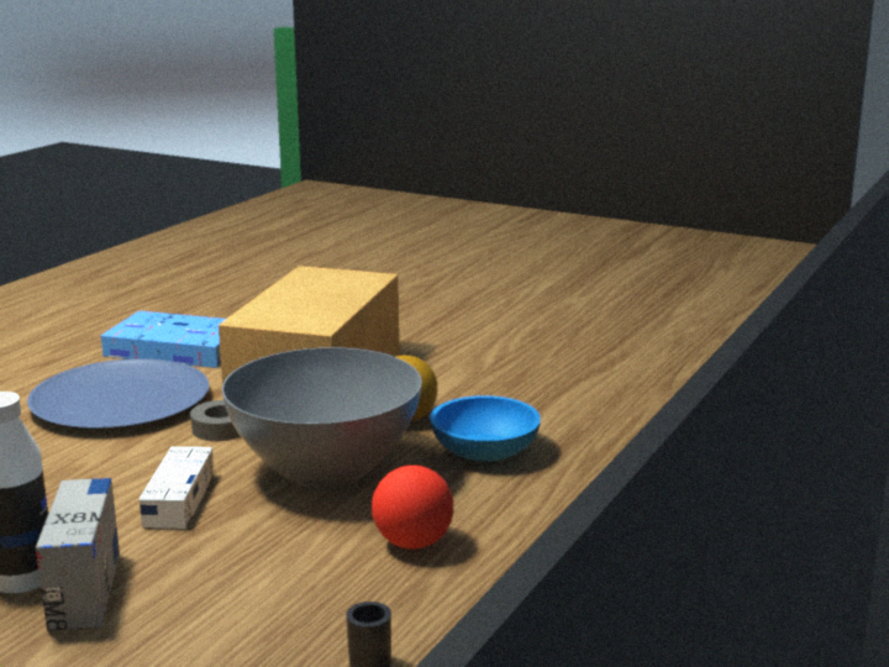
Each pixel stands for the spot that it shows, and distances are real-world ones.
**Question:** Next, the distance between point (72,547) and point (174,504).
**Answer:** approx. 15.9 cm

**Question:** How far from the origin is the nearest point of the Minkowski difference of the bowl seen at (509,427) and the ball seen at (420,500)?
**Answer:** approx. 10.0 cm

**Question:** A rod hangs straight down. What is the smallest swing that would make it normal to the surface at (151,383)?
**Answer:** approx. 2 deg

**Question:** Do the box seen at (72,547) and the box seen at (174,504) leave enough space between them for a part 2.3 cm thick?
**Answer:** yes

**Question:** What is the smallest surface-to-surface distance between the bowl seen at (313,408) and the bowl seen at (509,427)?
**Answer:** approx. 2.9 cm

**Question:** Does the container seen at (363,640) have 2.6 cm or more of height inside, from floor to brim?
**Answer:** yes

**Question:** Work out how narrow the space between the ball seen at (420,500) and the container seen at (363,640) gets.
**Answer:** approx. 11.9 cm

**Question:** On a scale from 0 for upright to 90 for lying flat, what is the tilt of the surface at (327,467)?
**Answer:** approx. 35 deg

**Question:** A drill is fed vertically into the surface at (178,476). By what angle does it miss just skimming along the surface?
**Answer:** approx. 90 deg

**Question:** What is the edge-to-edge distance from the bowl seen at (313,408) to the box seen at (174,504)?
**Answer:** approx. 3.4 cm

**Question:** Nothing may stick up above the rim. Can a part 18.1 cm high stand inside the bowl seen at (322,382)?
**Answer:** no

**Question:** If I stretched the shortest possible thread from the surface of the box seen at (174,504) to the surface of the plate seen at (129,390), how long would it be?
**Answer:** approx. 9.7 cm

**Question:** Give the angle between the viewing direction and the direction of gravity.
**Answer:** approx. 70 deg

